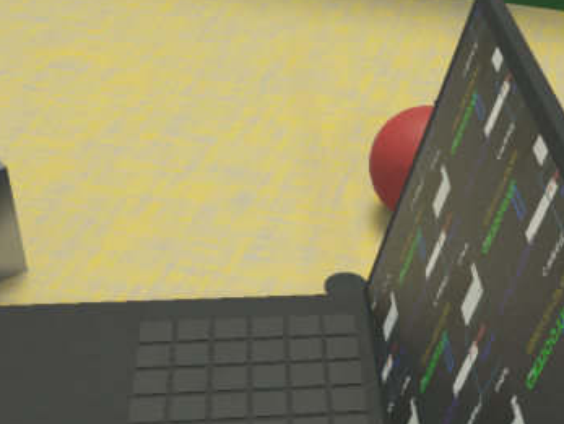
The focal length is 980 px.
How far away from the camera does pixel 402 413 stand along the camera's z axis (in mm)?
438

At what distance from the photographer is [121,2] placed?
926 millimetres

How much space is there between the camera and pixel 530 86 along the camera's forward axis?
1.203 ft

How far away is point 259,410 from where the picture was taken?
18.64 inches

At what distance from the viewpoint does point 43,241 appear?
615mm

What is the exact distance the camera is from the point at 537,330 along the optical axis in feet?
1.04

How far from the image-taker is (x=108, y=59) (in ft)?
2.71

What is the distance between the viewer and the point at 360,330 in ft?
1.71
